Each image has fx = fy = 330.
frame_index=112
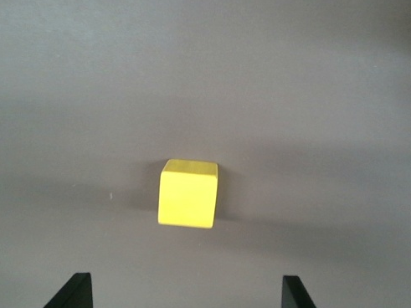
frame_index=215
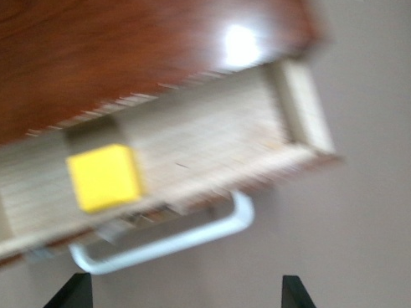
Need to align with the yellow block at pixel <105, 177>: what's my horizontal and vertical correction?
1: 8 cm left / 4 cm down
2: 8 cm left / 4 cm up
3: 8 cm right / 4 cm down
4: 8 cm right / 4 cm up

2

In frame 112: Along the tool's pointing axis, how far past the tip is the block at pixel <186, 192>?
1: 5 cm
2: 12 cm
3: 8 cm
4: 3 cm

2

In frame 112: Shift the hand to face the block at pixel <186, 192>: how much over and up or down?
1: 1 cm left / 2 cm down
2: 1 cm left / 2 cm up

2

